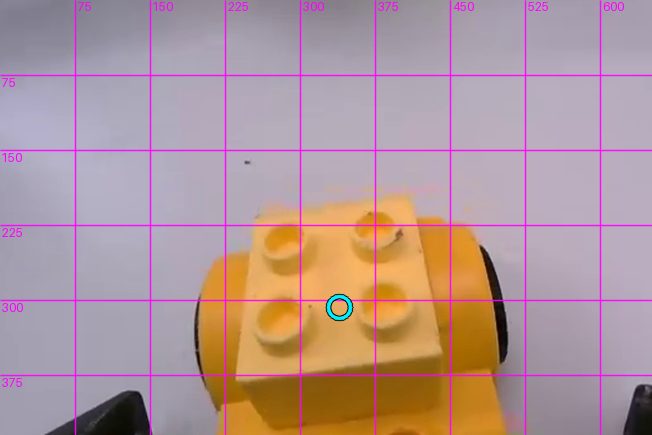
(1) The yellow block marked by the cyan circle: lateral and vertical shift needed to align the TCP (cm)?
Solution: left: 0.8 centimeters / up: 2.8 centimeters
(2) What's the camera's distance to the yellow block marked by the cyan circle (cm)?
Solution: 7.9 centimeters
